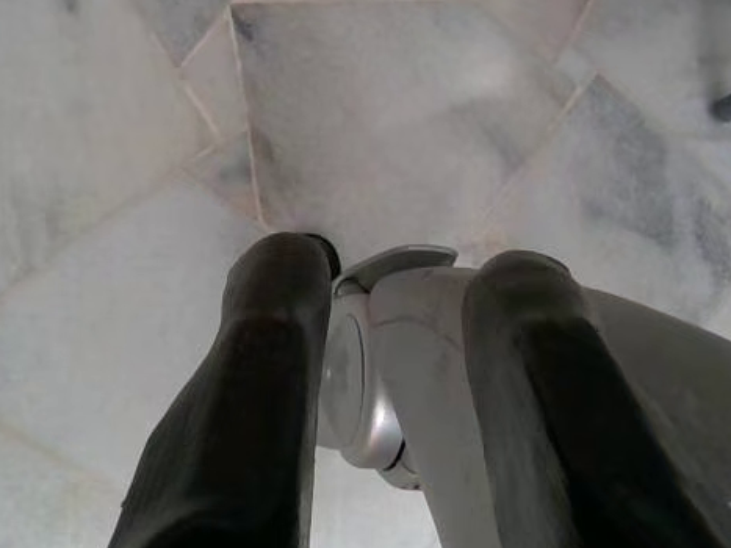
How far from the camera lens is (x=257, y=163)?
0.620m

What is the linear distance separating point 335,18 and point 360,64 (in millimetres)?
52

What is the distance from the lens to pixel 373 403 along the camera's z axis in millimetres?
270

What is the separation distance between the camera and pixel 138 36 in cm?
59.6

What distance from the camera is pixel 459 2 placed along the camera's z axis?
64.9 centimetres

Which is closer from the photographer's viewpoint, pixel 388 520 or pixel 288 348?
pixel 288 348

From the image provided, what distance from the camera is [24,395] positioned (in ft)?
1.955

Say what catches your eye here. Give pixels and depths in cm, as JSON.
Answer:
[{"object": "pale marble floor", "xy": [35, 116], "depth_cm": 58.7}]

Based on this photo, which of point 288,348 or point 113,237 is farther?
point 113,237

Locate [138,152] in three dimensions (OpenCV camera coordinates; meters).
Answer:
(-0.218, -0.116, 0.602)

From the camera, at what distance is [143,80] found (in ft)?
1.966

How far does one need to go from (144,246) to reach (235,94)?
0.562ft

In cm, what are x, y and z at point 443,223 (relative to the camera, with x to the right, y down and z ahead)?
(8.0, -5.3, 65.5)

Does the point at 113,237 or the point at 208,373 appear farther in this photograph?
the point at 113,237

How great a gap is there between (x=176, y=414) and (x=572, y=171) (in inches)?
26.30

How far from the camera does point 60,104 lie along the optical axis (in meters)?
0.590

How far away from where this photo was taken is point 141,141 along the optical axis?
1.974ft

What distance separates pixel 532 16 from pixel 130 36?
0.408 metres
